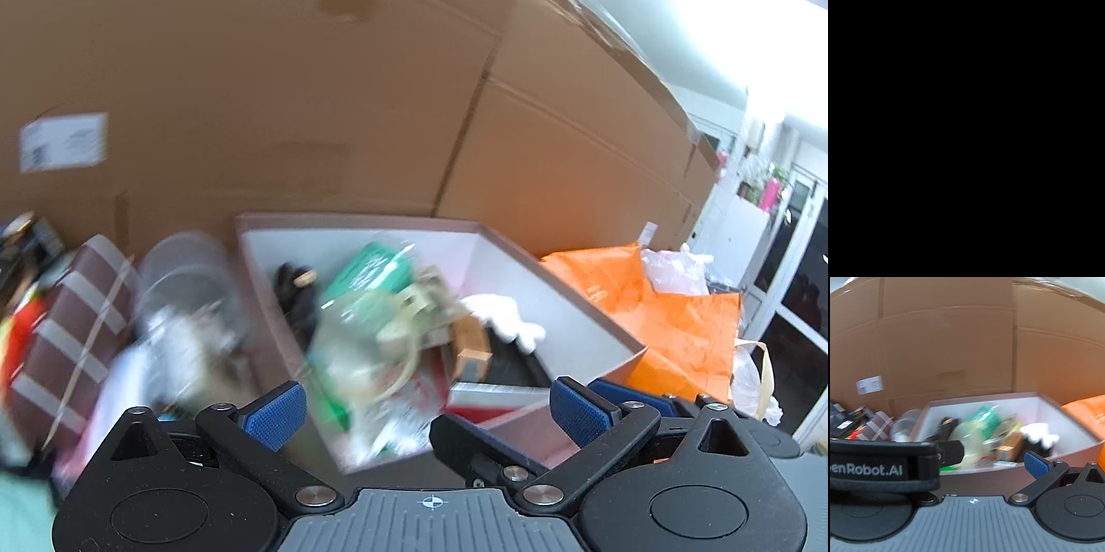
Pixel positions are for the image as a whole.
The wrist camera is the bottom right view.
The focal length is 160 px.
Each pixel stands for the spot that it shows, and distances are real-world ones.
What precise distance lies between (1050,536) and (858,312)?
0.53 meters

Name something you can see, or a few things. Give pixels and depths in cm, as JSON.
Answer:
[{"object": "small brown carton", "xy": [1009, 446], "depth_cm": 26.4}, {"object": "pink-rimmed box", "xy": [990, 398], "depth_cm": 41.4}, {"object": "green packet", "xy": [986, 414], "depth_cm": 36.3}, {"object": "brown plaid pouch", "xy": [878, 428], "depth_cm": 33.1}]

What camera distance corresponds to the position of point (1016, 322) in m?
0.34

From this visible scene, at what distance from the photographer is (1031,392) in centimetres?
41.0

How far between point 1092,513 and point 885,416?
409 mm

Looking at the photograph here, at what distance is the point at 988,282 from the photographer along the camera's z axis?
0.29 metres

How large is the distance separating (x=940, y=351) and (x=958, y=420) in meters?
0.18

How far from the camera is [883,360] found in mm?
356

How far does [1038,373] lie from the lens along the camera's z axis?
394 mm

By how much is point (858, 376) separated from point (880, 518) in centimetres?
45.6

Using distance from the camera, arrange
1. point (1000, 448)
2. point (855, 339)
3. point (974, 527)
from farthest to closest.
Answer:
point (855, 339) > point (1000, 448) > point (974, 527)

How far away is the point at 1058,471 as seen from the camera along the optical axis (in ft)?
0.24

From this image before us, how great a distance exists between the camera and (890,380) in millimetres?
379

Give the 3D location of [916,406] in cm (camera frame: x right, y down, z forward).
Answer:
(-13.9, -2.2, 41.4)

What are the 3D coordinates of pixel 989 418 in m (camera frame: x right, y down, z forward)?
(0.051, 0.010, 0.358)

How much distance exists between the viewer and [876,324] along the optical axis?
0.31 m

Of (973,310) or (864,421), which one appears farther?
(864,421)

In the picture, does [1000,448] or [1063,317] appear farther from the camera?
[1063,317]
